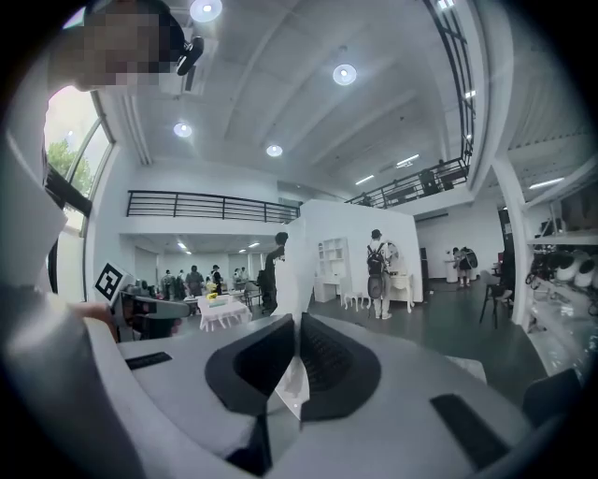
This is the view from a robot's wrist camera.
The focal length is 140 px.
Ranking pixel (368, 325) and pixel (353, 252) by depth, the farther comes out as pixel (353, 252).
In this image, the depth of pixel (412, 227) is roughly 275 centimetres.
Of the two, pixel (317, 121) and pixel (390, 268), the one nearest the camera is pixel (390, 268).
